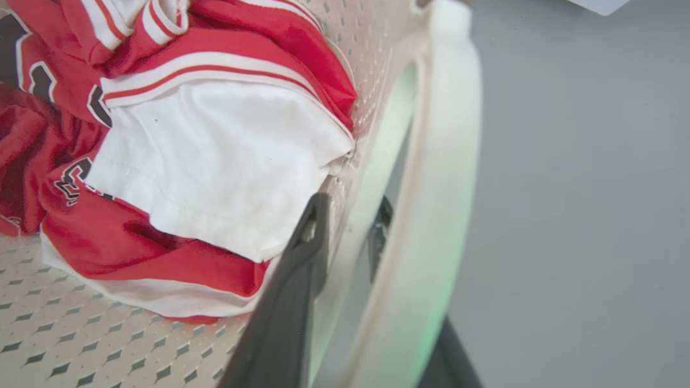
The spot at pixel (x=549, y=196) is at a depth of 0.368 m.
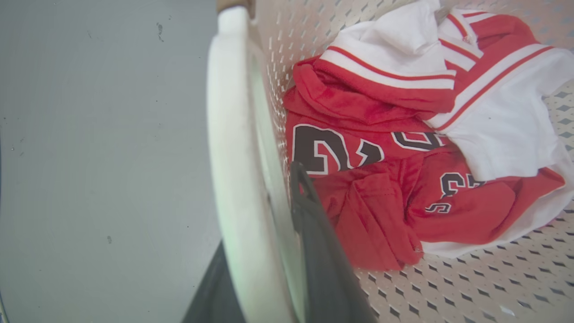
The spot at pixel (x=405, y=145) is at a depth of 0.207 m.
